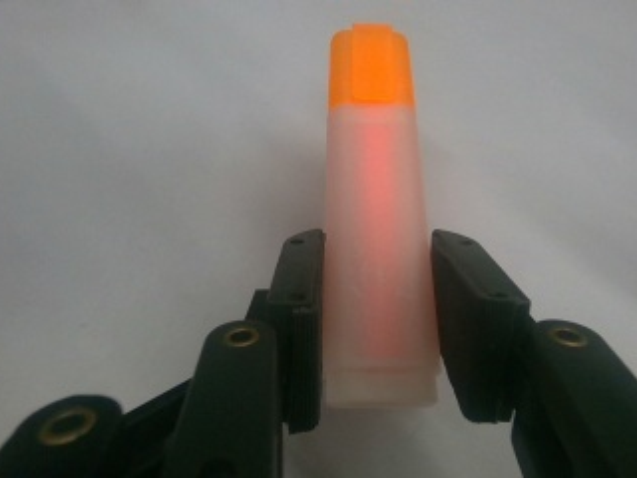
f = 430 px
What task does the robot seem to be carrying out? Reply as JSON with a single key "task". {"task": "grasping a highlighter-like object"}
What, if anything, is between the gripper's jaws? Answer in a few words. a translucent highlighter with an orange cap
Roughly how far is point [56, 269] from point [22, 138] in the actual scene in cm? 7
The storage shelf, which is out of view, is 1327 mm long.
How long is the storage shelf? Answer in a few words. 1327 mm
How far would I have to move to get from point [424, 44] to the pink marker at [377, 247] in a straight line in cm? 18
Estimate how far from the lens the pink marker at [377, 247] is. Answer in cm. 9
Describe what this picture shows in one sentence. Two black gripper jaws sit on either side of a translucent, pinkish highlighter-like object with an orange cap, against a plain light grey surface.
